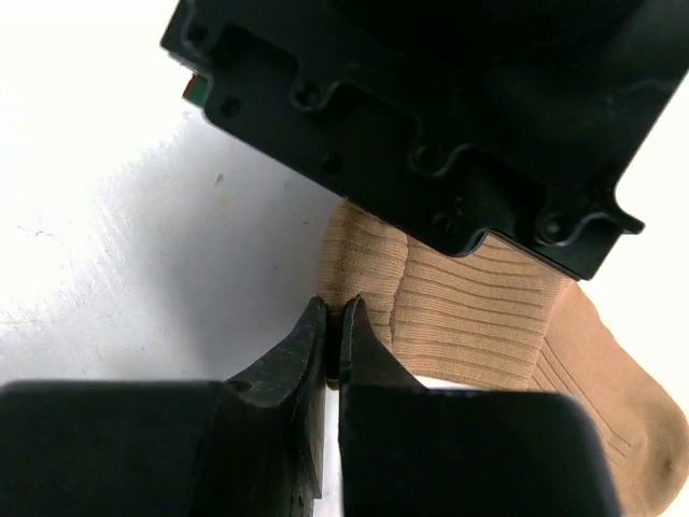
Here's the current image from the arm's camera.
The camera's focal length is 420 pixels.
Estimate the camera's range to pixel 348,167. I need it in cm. 7.2 cm
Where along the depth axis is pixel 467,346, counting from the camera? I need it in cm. 18.2 cm
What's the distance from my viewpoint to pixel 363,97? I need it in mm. 66 mm
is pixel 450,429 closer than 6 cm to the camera Yep
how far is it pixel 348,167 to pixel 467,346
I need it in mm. 133 mm
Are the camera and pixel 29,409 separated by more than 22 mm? Yep
